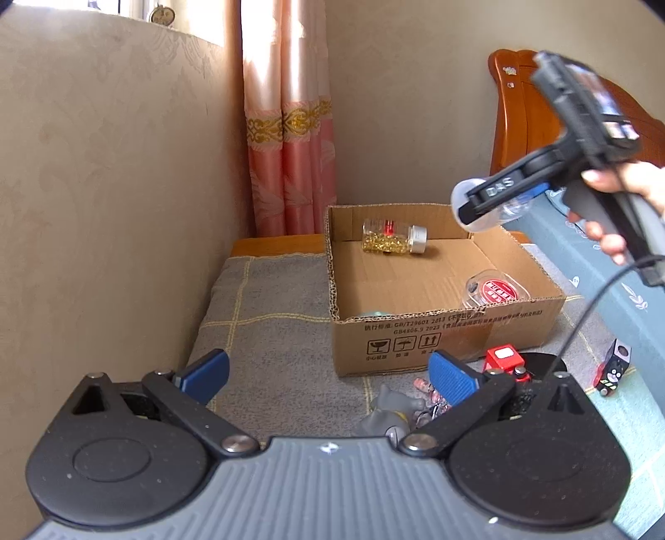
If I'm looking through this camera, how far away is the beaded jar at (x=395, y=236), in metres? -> 0.426 metres
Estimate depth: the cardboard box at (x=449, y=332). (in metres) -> 0.263 metres
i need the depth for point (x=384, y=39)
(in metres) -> 0.924 metres
